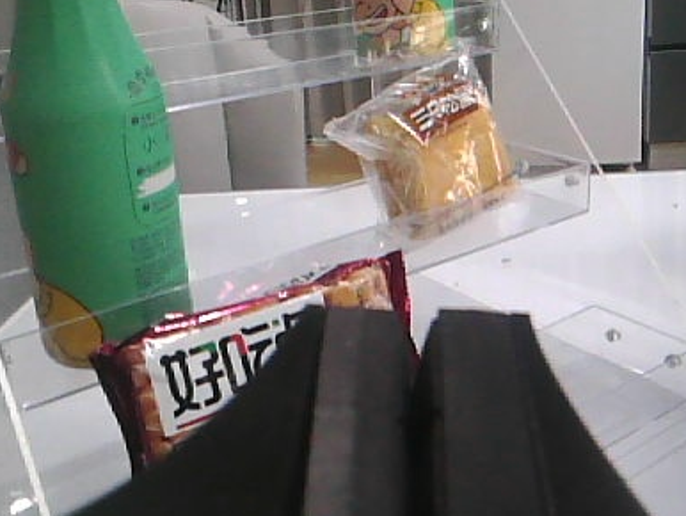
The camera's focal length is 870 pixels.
camera to pixel (54, 426) distance pls
1) 21.7 inches 2) 43.3 inches 3) 86.1 inches 4) 10.9 inches
Answer:
1
camera to pixel (95, 4) distance pls
1) 25.7 inches 2) 13.9 inches
Answer:
2
camera to pixel (498, 387) distance pls
1) 2.0 inches 2) 3.7 inches 3) 7.0 inches 4) 13.2 inches
Answer:
2
camera to pixel (599, 413) distance pls
1) 54.7 inches 2) 32.8 inches 3) 19.7 inches 4) 91.3 inches
Answer:
3
camera to pixel (91, 491) distance pls
1) 19.1 inches 2) 75.4 inches 3) 149.8 inches 4) 37.9 inches
Answer:
1
camera to pixel (151, 289) distance pls
1) 57.6 inches 2) 15.2 inches 3) 112.1 inches 4) 29.6 inches
Answer:
2
Find the distance between pixel (73, 273) and the camera.
1) 14.8 inches 2) 22.0 inches
Answer:
1
